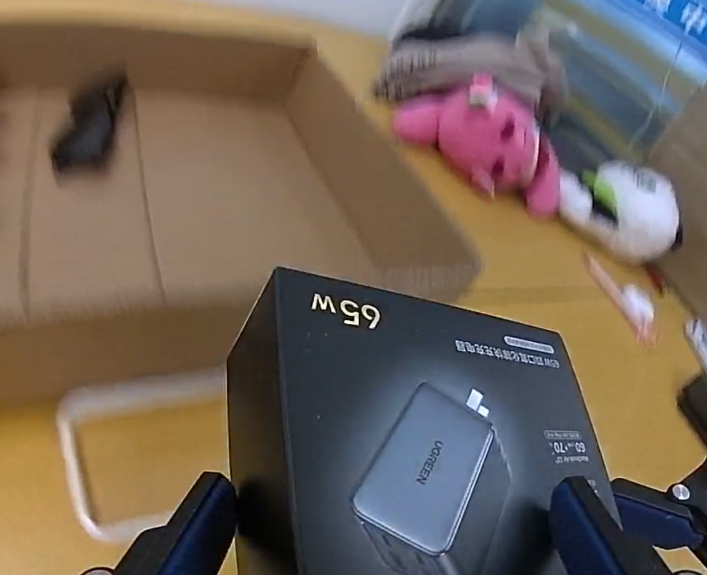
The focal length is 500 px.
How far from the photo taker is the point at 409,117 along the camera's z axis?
609mm

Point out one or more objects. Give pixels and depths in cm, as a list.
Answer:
- pink plush [486,148]: 55.5 cm
- open cardboard box [227,164]: 41.2 cm
- black charger box [412,480]: 9.7 cm
- panda plush [626,205]: 59.5 cm

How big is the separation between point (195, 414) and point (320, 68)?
37.0 centimetres

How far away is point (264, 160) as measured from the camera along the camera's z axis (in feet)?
1.435

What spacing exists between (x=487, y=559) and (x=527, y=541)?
1.4 cm

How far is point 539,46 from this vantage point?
2.007ft

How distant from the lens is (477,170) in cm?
57.4

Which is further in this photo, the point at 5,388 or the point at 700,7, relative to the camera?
the point at 700,7

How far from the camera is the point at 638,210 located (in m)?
0.586

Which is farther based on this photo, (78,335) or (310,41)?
(310,41)

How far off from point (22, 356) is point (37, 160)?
227mm

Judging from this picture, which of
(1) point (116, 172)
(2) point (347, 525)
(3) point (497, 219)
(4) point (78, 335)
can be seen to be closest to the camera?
(2) point (347, 525)

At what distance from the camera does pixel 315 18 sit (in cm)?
95.8

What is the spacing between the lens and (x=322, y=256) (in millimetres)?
372

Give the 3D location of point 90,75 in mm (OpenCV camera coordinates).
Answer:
(-250, -206, 398)

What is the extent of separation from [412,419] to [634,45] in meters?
0.908

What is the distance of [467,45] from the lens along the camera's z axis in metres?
0.660

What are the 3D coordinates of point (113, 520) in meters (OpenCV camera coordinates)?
(-0.110, 0.100, 0.188)
